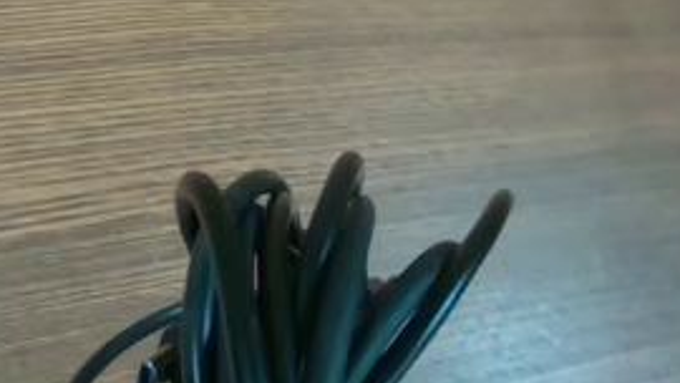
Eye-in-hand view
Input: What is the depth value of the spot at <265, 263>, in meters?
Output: 0.095m
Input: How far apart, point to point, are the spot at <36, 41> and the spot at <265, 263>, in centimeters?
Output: 19.3cm
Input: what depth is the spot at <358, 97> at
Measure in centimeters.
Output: 30.7cm
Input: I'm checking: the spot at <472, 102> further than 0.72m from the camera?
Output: no
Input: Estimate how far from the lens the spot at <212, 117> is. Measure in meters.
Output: 0.277m
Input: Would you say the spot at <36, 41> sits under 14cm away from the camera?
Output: no
